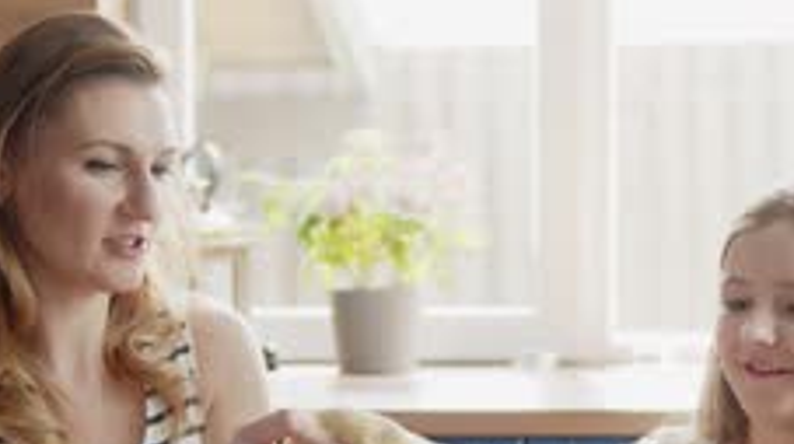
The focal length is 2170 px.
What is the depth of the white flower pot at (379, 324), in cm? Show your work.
Opposite edges: (374, 285), (374, 375)
Physical size ≈ 14.3 cm
Apparent size = 375 - 285 = 90 px
Distance = focal length * physical size / apparent size = 2170 * 14.3 / 90 = 344.8 cm
